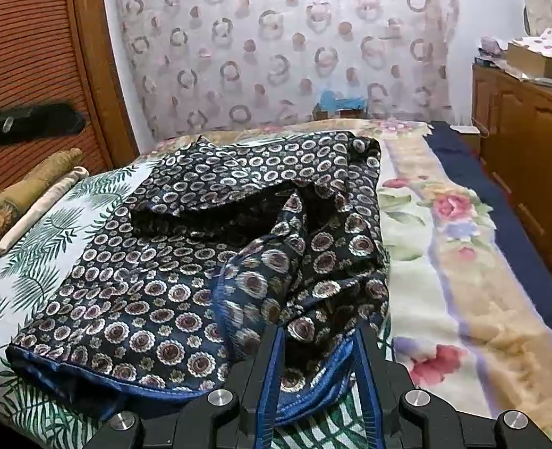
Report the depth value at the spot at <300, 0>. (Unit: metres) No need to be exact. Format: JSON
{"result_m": 1.74}
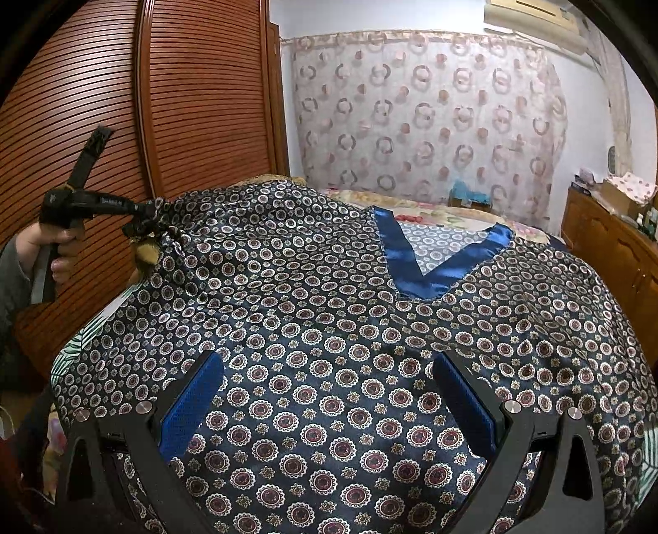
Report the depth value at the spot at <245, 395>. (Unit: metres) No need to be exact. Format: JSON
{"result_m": 0.17}
